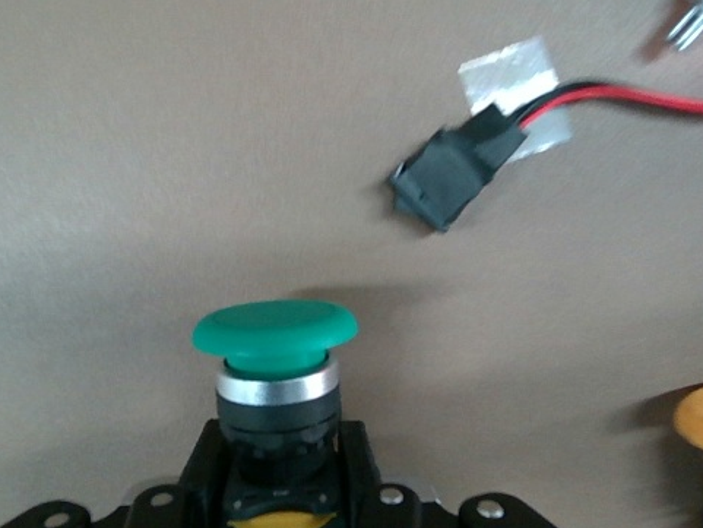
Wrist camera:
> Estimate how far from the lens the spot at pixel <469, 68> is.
15.7 centimetres
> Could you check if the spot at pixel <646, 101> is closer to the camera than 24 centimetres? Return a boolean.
true
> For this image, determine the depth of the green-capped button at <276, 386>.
12.6 centimetres
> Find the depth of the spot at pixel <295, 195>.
16.2 centimetres
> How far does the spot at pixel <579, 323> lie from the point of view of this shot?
16.5 centimetres
